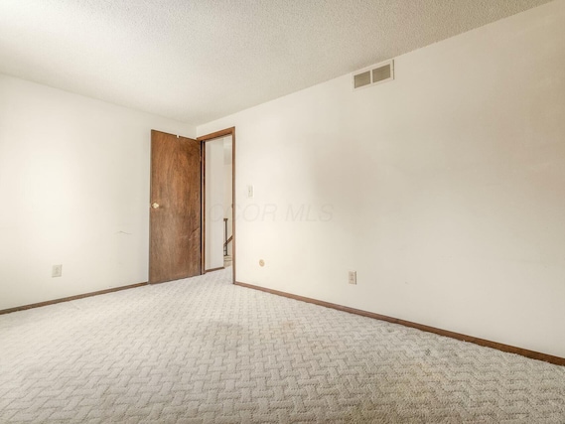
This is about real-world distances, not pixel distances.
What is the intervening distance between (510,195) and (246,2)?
223 centimetres

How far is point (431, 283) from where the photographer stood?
2.18 metres

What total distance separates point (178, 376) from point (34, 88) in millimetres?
3265

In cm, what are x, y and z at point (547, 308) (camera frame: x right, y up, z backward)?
(171, -62, -177)

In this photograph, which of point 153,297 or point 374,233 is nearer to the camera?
point 374,233

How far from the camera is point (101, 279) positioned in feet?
10.2

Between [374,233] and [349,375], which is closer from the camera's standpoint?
[349,375]

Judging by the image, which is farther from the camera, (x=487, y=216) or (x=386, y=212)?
(x=386, y=212)

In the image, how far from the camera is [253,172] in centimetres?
344

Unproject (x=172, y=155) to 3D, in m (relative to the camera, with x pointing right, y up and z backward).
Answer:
(-1.65, 0.84, -3.79)

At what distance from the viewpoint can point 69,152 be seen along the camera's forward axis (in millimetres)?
2868

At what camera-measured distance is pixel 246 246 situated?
11.5 feet

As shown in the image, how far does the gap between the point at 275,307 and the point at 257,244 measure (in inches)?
36.2

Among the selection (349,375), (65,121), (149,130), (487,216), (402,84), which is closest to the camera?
(349,375)

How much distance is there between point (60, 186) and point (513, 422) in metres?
4.07

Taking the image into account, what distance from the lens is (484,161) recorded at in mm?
1990

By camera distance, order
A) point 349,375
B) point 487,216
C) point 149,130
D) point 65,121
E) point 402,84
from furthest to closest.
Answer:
point 149,130
point 65,121
point 402,84
point 487,216
point 349,375

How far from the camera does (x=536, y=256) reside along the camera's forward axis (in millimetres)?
1807

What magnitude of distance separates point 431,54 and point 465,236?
152 cm

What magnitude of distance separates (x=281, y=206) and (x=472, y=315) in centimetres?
202

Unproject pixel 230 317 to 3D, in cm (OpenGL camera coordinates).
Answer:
(-49, -99, -242)

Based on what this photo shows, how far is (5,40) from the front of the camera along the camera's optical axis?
1964 millimetres

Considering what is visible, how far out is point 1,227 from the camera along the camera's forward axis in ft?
7.93
